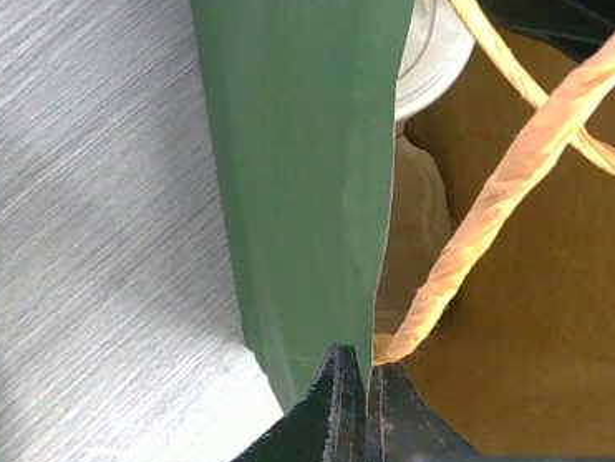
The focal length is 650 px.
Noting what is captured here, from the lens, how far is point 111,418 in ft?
1.14

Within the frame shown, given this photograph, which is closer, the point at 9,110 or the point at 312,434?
the point at 312,434

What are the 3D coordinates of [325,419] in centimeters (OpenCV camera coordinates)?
(0.3, 2.8, 9.5)

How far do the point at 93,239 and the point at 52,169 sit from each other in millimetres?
39

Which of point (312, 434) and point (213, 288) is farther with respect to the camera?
point (213, 288)

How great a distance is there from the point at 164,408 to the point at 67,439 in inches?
1.97

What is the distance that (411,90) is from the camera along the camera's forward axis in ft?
0.78

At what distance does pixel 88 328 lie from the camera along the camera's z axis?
34.2 cm

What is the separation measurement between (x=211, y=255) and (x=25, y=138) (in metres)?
0.10

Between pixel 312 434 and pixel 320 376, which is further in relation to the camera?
pixel 320 376

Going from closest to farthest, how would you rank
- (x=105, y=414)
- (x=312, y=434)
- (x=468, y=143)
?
(x=312, y=434)
(x=468, y=143)
(x=105, y=414)

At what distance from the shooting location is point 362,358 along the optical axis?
5.14 inches

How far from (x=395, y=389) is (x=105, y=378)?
0.884 ft

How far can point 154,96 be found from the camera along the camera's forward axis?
0.35 meters

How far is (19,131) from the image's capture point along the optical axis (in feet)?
1.08

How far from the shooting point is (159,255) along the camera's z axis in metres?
0.35

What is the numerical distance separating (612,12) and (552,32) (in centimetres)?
2.1

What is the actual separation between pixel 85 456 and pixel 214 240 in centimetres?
13.1

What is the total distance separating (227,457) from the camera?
364 millimetres

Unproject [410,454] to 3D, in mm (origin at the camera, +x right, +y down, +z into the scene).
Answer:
(13, 29, 81)

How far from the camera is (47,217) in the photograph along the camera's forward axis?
0.34 meters

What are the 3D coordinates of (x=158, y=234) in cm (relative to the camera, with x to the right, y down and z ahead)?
(-7.7, 0.2, 35.0)

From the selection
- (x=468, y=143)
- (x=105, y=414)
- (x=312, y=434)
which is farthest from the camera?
(x=105, y=414)
